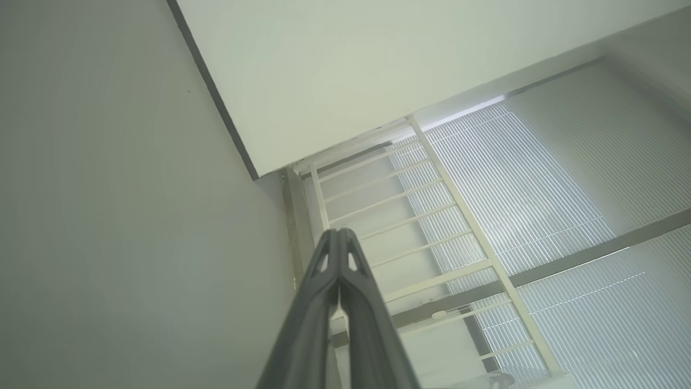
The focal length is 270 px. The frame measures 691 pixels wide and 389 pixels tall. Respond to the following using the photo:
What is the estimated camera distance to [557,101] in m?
1.734

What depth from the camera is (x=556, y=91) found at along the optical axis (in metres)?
1.774

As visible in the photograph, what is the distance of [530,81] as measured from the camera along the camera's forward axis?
1.836 m

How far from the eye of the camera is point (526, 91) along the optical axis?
6.044 feet

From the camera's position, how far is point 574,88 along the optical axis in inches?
68.77

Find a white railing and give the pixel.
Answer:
(410,216)
